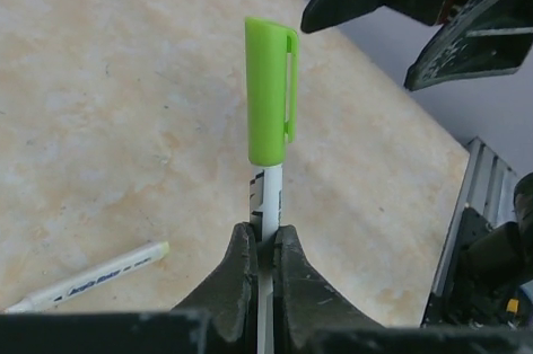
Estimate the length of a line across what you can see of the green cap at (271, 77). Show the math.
Actual size ≈ 4.0 cm
Edge pixels: (271, 21), (271, 165)
Size in the image = 165 - 21 = 144 px
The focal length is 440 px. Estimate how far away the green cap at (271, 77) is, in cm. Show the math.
Distance = focal length · actual size / size in the image = 440 · 4.0 / 144 = 12.2 cm
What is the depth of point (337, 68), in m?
0.619
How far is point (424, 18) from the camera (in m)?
0.268
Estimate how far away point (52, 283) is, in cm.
25.8
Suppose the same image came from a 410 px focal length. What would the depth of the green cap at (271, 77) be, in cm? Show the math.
Distance = focal length · actual size / size in the image = 410 · 4.0 / 144 = 11.4 cm
